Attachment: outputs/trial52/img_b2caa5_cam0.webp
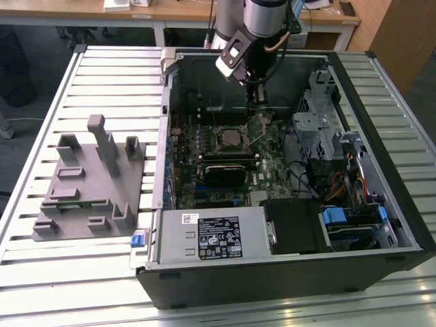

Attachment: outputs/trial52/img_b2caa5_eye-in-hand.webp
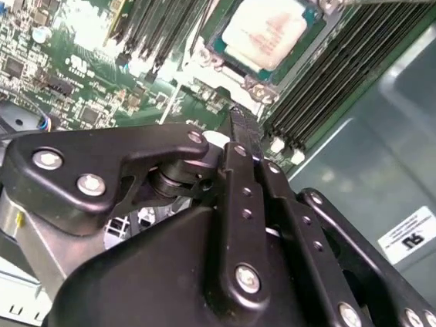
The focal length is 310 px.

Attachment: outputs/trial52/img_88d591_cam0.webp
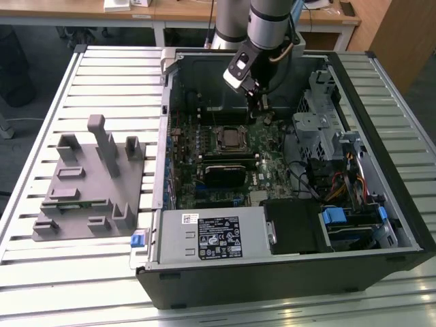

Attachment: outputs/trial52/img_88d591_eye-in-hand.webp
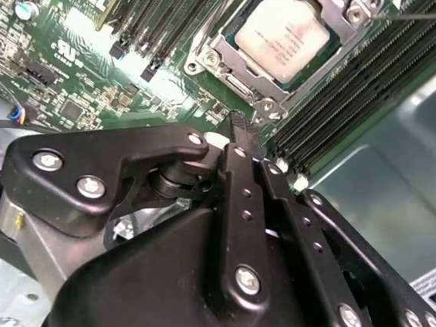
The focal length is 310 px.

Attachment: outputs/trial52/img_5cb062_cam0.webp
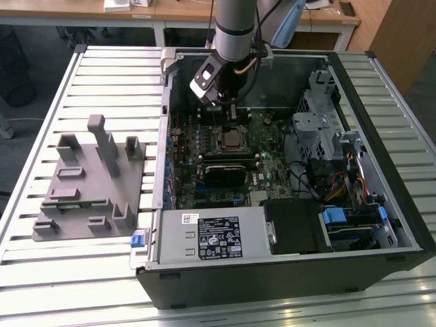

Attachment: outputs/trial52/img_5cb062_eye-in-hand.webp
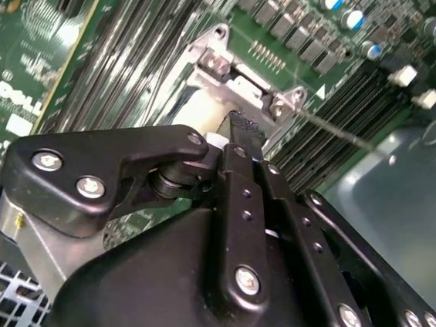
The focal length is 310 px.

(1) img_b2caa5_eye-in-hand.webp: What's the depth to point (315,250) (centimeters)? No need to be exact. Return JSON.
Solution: {"answer_cm": 8}
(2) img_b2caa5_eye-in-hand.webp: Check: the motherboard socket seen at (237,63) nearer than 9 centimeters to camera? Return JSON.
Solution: {"answer": false}
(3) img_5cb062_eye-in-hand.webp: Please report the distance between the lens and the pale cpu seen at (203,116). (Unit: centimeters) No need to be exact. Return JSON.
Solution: {"answer_cm": 17}
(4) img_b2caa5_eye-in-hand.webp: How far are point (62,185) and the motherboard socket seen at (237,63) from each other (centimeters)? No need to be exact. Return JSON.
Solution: {"answer_cm": 16}
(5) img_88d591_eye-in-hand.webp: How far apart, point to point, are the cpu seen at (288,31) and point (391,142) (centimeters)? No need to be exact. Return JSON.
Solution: {"answer_cm": 9}
